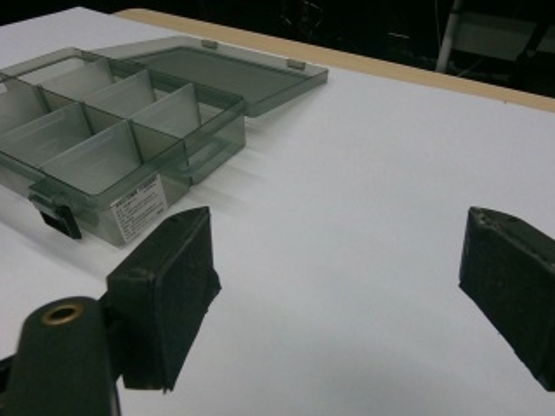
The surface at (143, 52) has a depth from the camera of 435 millimeters.
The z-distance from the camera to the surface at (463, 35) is 1393 millimeters.
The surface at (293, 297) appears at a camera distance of 197 millimeters.
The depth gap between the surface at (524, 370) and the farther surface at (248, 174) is 111 millimeters.
